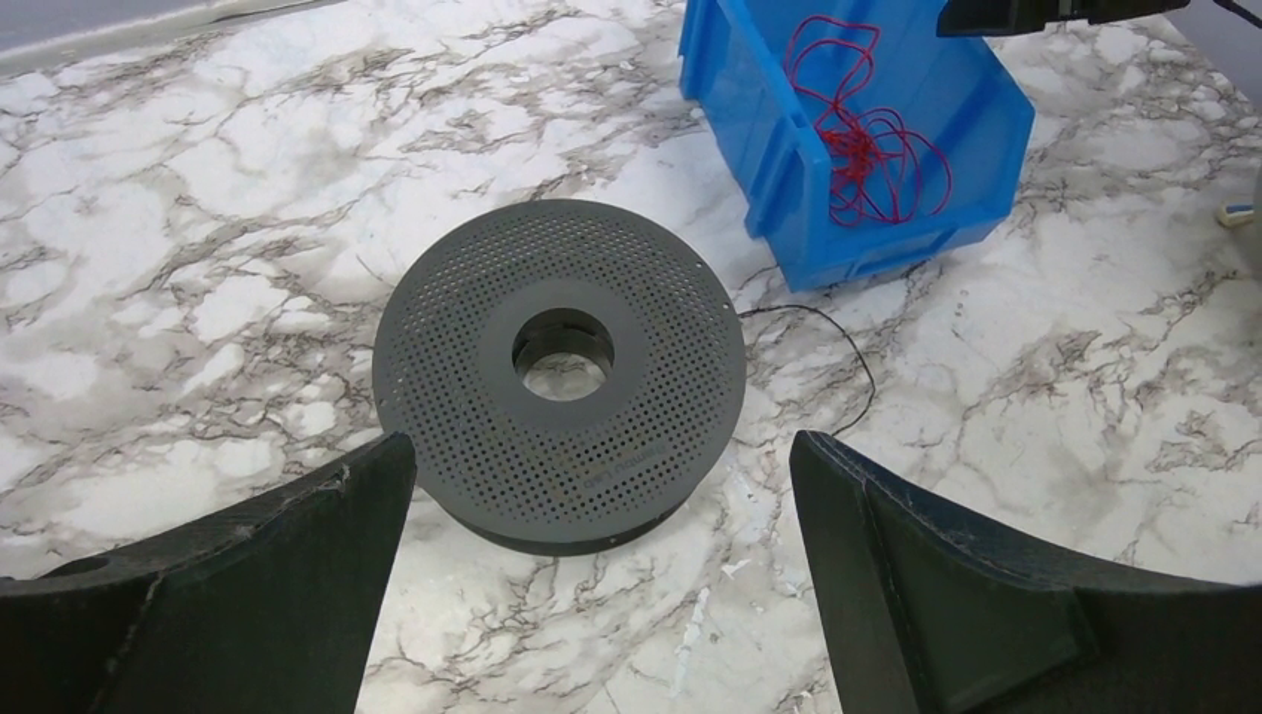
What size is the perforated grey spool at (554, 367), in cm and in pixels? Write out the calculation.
Actual size: about 19.7 cm
Opposite edges: (430, 249), (688, 494)
Apparent size = sqrt((688 - 430)^2 + (494 - 249)^2) = 356 px
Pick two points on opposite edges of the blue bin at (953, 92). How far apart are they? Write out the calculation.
Actual size: about 19.4 cm
Opposite edges: (719, 145), (1026, 145)
Apparent size = 1026 - 719 = 307 px
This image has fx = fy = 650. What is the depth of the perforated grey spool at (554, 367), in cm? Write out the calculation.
Depth = focal length * actual size / apparent size = 650 * 19.7 / 356 = 36.0 cm
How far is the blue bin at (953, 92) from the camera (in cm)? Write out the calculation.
Depth = focal length * actual size / apparent size = 650 * 19.4 / 307 = 41.1 cm
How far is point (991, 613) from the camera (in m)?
0.069
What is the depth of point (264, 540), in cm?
8.7
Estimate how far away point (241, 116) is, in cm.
47.0
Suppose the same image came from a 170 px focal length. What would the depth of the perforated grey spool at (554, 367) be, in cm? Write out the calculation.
Depth = focal length * actual size / apparent size = 170 * 19.7 / 356 = 9.4 cm
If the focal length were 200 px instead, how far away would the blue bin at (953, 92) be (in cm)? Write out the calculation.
Depth = focal length * actual size / apparent size = 200 * 19.4 / 307 = 12.6 cm
